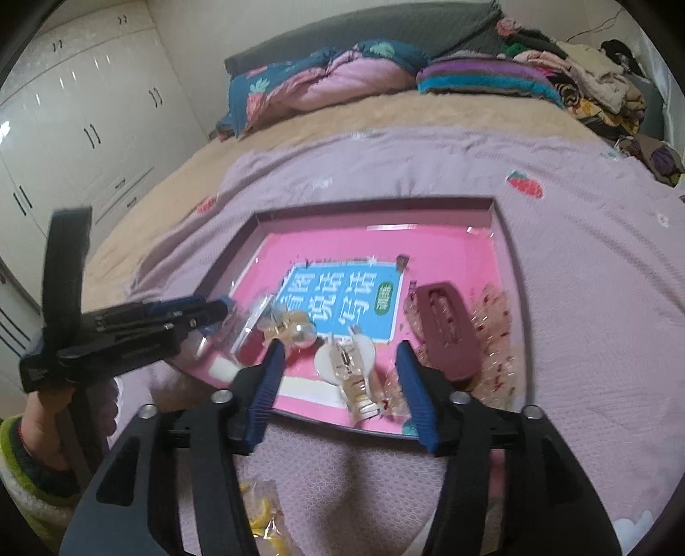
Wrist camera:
Find the real distance, not the image one, between point (x=438, y=81) and point (x=189, y=428). I need it in centimetres. Number only.
Answer: 115.8
What's the camera depth reading for point (x=210, y=152), in centimetres? Number only.
Answer: 113.7
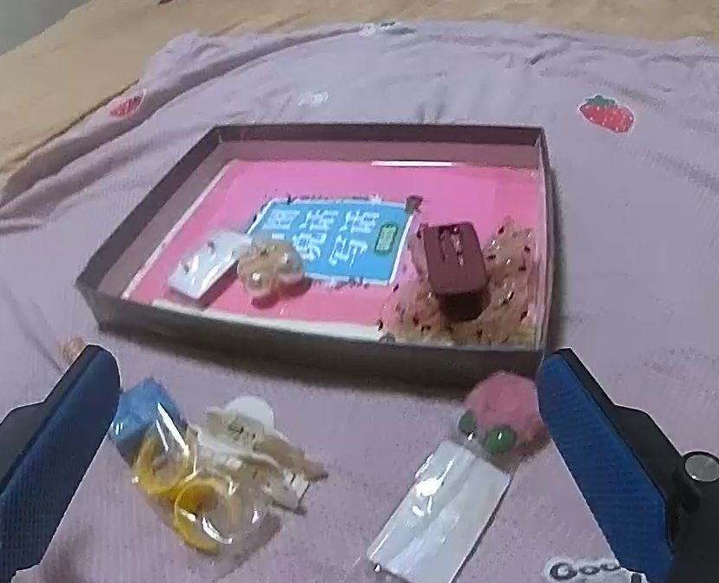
Find the real distance, not the image one, between point (x=510, y=88) and point (x=290, y=467). I need it in centimetres. Number only.
Answer: 44.6
What's the camera depth reading for point (x=593, y=18), in centimetres? Number only.
Answer: 67.8
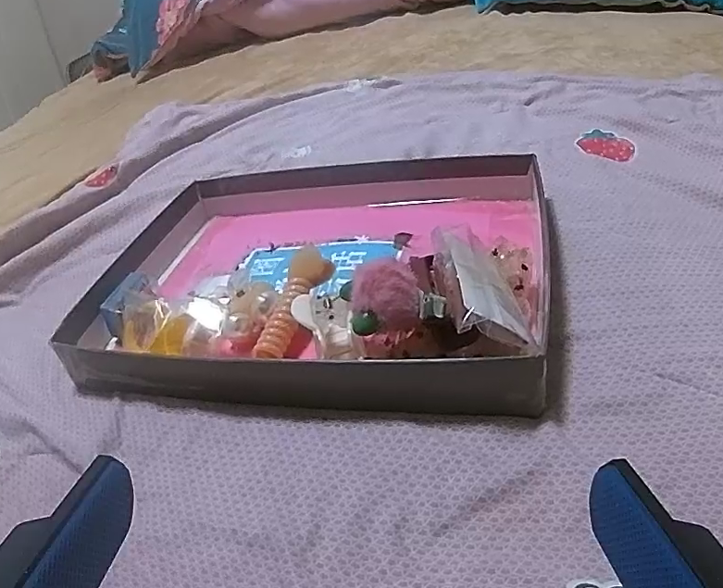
Find the real distance, not the image one, between point (x=181, y=392) and point (x=617, y=290). I need it in centimetres. Number only.
Answer: 26.9
What's the camera depth reading for point (x=617, y=290), in centimetres? Number only.
Answer: 32.6
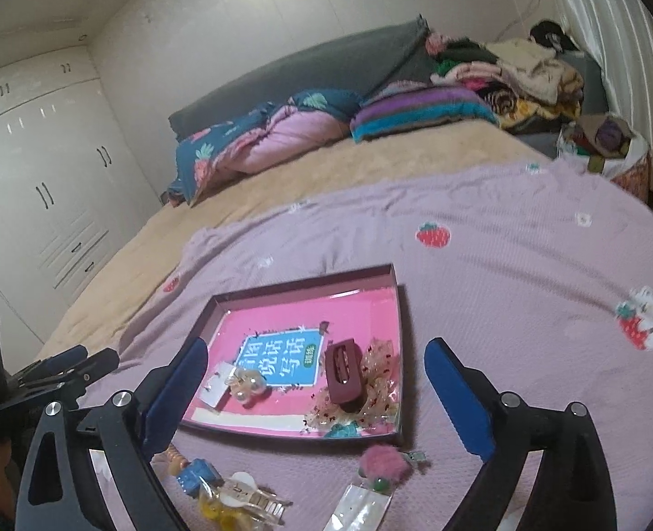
Find the real distance, not the image one, between point (x=189, y=206) and point (x=366, y=123). I need it in centimetres. Number only.
Answer: 97.9
What's the camera depth reading for point (x=164, y=158), in centimetres? Number only.
Answer: 230.0
